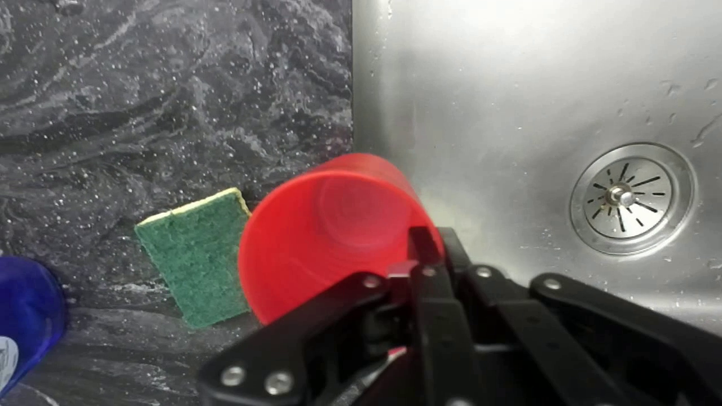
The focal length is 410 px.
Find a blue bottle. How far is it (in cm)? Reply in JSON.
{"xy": [28, 316], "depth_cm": 26.9}
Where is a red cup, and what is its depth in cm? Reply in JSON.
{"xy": [338, 225], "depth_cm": 23.4}
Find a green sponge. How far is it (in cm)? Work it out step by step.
Location: (197, 259)
Opposite edges: (186, 204), (227, 318)
Apparent size = √((227 - 186)² + (318 - 204)²) = 121 px
Physical size ≈ 8.2 cm
Depth = focal length × physical size / apparent size = 410 × 8.2 / 121 = 27.8 cm
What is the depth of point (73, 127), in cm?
26.0
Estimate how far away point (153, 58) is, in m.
0.239
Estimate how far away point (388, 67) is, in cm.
36.6
